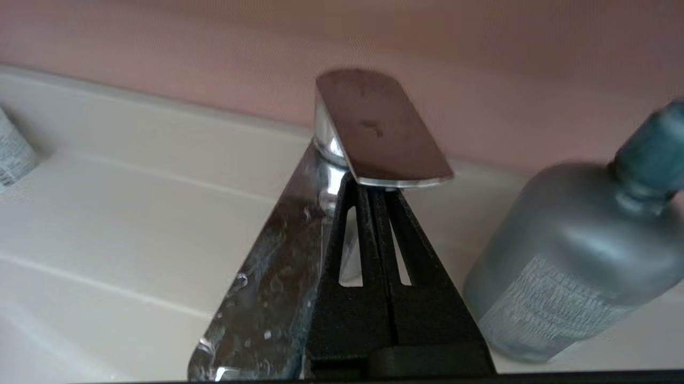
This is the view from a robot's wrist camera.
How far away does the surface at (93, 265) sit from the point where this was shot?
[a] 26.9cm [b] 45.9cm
a
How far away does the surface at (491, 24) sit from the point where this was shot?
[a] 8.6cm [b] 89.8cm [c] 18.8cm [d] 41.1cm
c
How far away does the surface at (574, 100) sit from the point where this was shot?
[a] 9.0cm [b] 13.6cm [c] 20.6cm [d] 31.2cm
c
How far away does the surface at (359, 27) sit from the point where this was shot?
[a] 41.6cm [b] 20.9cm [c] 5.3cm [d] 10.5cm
b
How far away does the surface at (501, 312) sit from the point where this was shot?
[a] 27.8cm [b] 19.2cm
b
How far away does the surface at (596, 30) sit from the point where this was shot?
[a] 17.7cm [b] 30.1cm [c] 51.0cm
a
